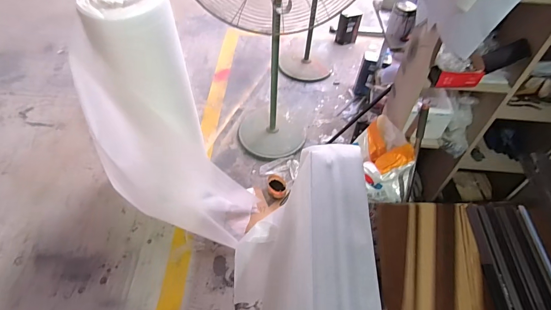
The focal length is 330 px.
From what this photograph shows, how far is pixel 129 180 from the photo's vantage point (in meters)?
1.504

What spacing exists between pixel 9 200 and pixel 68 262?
604mm

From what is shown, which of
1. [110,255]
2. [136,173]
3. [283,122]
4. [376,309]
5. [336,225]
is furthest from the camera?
[283,122]

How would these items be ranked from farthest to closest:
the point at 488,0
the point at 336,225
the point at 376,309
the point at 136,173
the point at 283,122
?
the point at 283,122 → the point at 136,173 → the point at 488,0 → the point at 336,225 → the point at 376,309

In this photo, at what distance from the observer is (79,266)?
5.237 ft

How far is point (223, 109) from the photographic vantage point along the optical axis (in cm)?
228.3

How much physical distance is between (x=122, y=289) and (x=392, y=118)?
1.416 meters

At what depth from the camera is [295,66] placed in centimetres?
257.5

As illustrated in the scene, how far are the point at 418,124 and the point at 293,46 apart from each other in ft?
5.735

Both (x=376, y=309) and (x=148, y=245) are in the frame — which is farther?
(x=148, y=245)

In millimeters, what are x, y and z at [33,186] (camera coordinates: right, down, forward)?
(-1393, 182, 1931)

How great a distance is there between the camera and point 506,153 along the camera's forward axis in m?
1.461

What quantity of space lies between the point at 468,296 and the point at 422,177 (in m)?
0.646

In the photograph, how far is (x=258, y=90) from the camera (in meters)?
2.456

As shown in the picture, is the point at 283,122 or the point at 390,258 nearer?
the point at 390,258

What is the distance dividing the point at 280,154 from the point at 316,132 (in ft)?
0.997

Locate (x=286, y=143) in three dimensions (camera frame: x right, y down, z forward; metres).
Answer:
(0.066, -0.073, 2.052)

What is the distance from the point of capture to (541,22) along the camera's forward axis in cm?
98.5

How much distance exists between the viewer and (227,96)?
237.3cm

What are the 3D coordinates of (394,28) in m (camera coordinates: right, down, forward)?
(0.557, -0.594, 1.539)

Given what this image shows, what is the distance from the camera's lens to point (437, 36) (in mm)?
991

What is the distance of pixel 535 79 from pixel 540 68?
106 mm

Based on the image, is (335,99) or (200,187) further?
(335,99)
